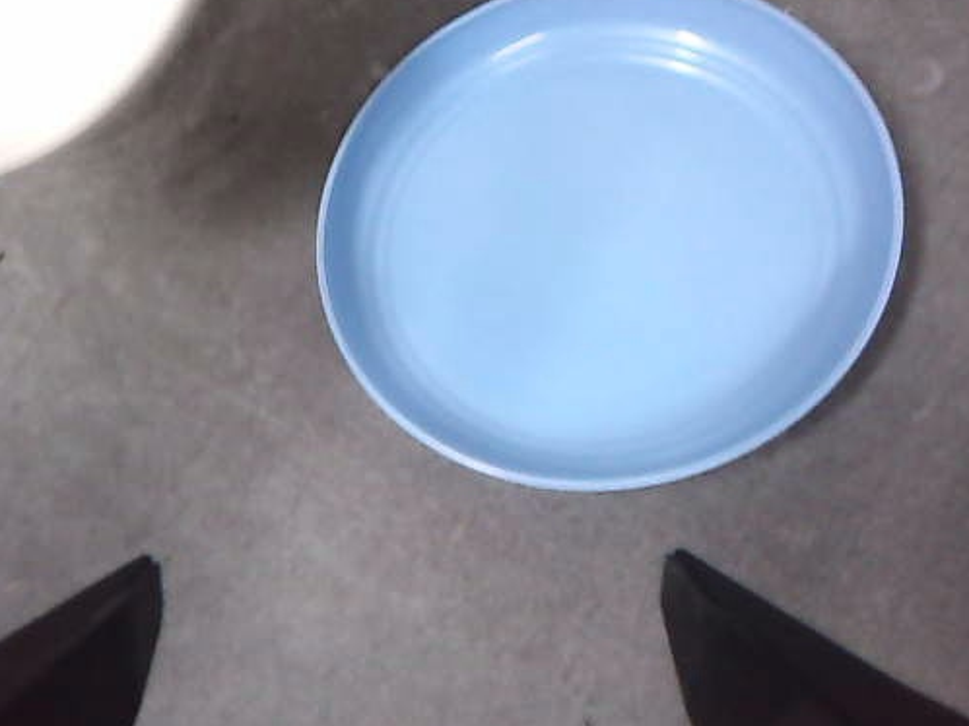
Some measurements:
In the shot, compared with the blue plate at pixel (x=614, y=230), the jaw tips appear lower.
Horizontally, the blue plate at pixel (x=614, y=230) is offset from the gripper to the right.
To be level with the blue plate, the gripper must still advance 21.7 centimeters.
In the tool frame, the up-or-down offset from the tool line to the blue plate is 0.4 centimeters up.
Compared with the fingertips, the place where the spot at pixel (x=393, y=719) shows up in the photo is lower.
